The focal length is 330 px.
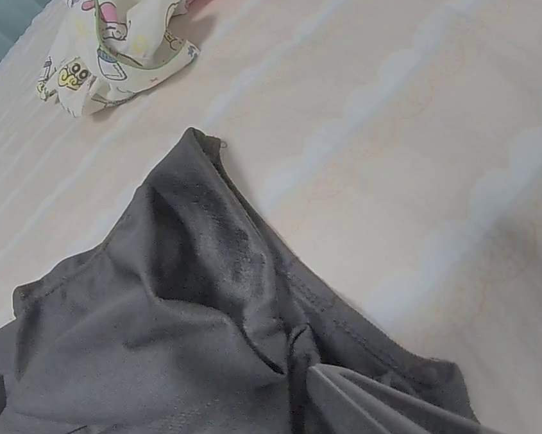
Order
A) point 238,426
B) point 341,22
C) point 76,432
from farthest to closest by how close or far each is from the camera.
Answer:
point 341,22, point 76,432, point 238,426

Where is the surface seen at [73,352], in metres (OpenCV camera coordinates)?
(-0.101, 0.075, 0.149)

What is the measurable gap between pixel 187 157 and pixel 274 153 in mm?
48

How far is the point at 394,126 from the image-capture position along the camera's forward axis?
6.44 inches

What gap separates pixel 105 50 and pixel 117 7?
0.04 m

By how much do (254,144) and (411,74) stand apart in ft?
0.30

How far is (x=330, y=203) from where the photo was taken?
0.527 ft

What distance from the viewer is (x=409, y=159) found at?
0.15 meters

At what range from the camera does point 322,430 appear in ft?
0.36

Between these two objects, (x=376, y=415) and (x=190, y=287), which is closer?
(x=376, y=415)

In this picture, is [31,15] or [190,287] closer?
[190,287]

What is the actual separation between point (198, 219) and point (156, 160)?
3.34 inches

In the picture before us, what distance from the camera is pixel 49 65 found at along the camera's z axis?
32.7 centimetres

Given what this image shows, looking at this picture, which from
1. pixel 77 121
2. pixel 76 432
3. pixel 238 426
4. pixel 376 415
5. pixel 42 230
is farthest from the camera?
pixel 77 121

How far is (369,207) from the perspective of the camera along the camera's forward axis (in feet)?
0.50

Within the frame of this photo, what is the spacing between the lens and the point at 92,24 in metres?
0.20

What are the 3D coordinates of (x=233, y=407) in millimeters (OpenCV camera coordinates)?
(-10, 74, 122)

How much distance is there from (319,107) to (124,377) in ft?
0.56

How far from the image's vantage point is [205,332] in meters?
0.14

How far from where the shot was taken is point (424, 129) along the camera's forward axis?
157mm

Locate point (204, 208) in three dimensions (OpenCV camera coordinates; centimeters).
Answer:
(-3.1, -0.4, 16.0)

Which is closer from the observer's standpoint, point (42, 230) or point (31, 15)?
point (42, 230)

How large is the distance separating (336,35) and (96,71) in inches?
7.05
